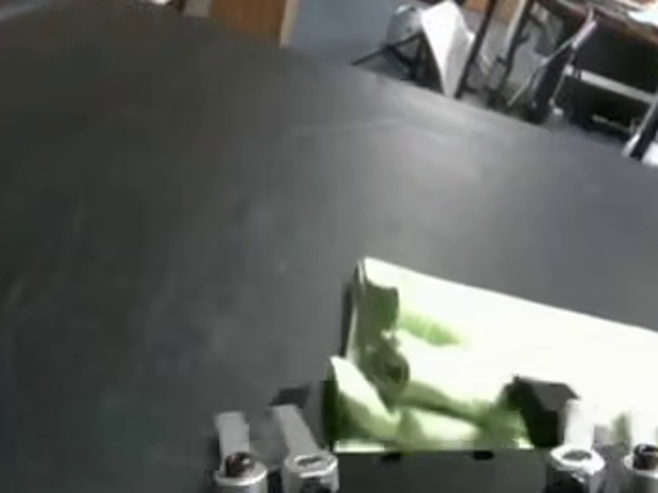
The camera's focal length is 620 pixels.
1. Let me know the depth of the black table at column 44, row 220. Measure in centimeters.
28.0
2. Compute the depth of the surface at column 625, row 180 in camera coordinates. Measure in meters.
0.542
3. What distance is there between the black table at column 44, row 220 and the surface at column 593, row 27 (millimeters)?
2166
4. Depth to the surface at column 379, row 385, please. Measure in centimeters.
23.0
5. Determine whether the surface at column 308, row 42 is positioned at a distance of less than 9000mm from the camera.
yes
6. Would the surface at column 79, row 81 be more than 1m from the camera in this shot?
no
